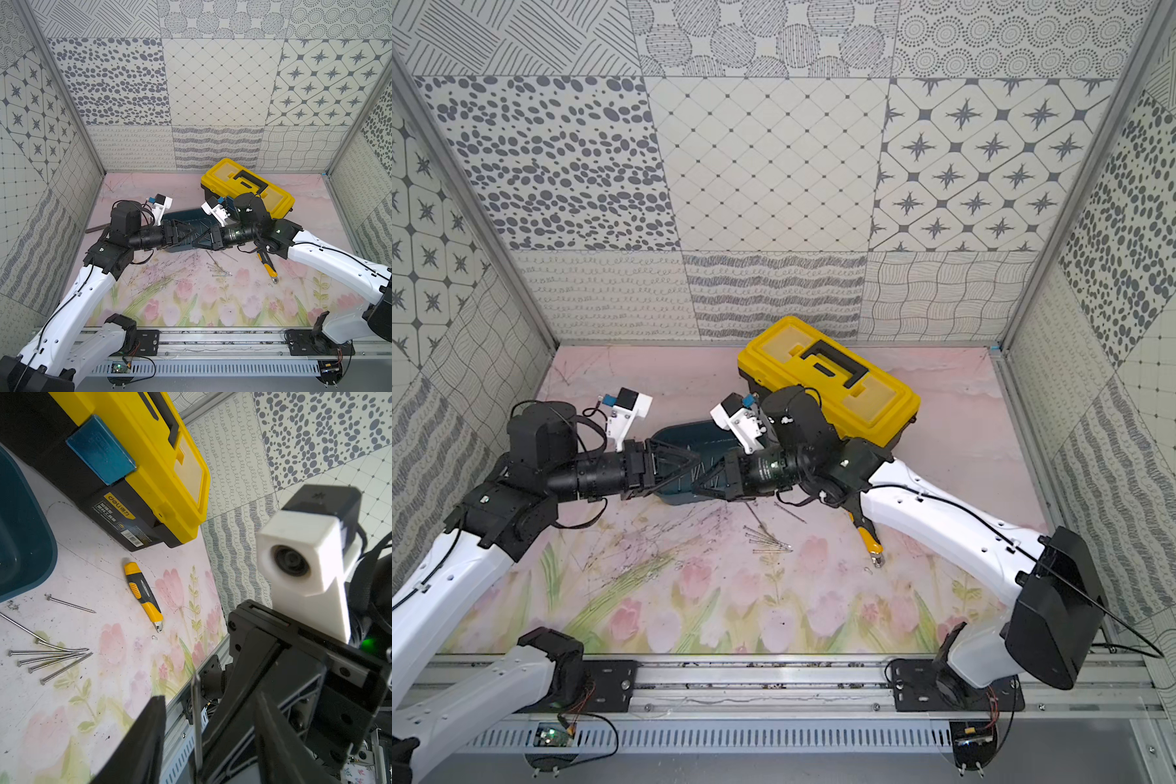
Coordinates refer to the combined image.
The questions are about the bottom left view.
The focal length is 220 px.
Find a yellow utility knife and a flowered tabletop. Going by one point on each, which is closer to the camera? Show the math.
Yellow utility knife: pixel (143, 592), depth ≈ 44.2 cm
Flowered tabletop: pixel (1, 714), depth ≈ 24.4 cm
Comparison: 24.4 < 44.2
Closer to the camera: flowered tabletop
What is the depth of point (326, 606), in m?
0.125
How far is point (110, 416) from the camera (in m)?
0.249
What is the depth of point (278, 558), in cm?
10.6
